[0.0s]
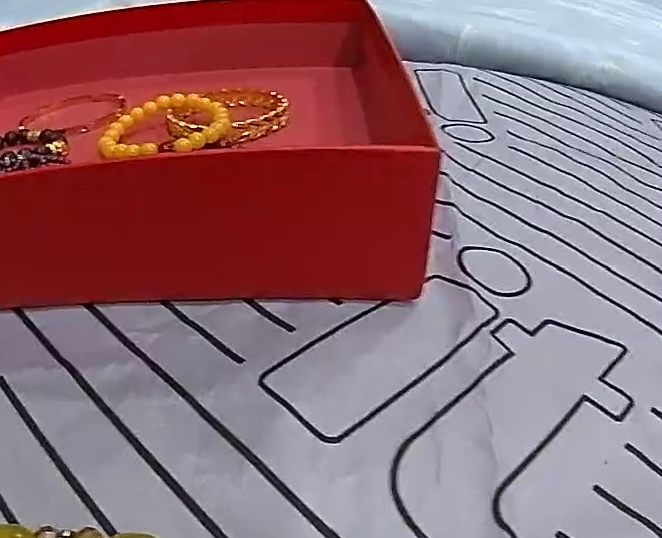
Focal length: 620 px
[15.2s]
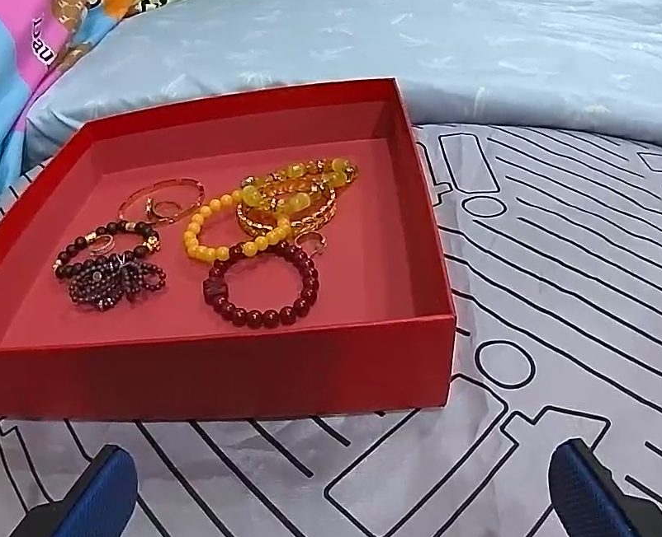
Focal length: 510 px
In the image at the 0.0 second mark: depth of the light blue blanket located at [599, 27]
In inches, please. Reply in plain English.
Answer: That's 17.2 in.
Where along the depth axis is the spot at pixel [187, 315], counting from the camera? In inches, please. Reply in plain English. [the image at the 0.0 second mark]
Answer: It's 7.2 in away.
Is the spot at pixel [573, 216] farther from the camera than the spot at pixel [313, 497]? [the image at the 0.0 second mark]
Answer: yep
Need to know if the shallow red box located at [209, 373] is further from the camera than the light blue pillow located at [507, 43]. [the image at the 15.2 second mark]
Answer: nope
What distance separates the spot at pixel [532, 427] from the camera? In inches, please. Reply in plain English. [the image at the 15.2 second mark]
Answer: It's about 7.0 in away.
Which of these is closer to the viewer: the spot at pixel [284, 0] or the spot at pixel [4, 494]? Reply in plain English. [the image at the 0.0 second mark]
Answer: The closer one is the spot at pixel [4, 494].
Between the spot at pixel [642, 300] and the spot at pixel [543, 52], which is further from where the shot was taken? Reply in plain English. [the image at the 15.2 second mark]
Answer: Probably the spot at pixel [543, 52].
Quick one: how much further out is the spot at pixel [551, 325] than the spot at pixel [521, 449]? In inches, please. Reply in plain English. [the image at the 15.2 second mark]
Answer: The spot at pixel [551, 325] sits 1.8 in further back.
